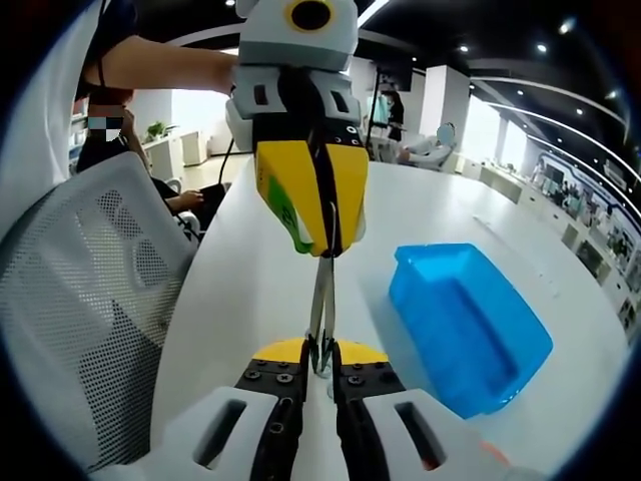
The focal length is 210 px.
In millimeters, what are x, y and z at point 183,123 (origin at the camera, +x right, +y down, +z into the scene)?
(-2876, -2522, 3181)

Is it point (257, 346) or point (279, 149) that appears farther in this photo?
point (257, 346)

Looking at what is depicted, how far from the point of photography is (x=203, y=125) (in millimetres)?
3364

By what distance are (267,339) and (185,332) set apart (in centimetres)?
7.7

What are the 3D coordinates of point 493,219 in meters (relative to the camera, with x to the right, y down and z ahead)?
(0.475, -0.069, 0.444)

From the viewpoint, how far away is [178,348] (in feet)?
0.439

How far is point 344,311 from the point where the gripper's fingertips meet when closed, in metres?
0.068

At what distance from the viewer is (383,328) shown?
0.177m

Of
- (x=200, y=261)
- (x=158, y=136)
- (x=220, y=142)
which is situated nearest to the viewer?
(x=200, y=261)

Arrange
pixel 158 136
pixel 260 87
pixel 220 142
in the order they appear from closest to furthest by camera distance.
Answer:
pixel 260 87, pixel 158 136, pixel 220 142

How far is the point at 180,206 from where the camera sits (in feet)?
2.164

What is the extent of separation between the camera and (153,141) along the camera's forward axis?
7.428 feet

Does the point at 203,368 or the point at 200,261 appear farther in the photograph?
the point at 200,261

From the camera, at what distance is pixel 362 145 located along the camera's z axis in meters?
0.093

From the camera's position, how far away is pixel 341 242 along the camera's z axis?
77 millimetres

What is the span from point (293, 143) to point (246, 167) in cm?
57.8

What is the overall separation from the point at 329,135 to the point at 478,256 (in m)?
0.223

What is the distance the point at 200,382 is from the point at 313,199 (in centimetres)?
15.4

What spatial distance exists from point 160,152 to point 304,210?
3.546 m

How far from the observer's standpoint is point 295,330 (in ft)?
0.558

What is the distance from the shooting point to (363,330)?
175mm

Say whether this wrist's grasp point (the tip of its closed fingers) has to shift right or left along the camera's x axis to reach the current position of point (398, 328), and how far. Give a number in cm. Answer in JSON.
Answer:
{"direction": "right", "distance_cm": 6.6}

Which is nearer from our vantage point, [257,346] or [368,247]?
[257,346]

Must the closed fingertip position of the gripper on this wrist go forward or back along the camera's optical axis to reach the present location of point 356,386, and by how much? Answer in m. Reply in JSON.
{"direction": "back", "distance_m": 0.060}

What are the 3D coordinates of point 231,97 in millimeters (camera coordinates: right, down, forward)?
(-49, -80, 87)

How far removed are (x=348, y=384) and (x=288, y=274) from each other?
0.168m

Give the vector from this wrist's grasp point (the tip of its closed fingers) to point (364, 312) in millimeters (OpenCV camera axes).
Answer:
(36, 2, 66)
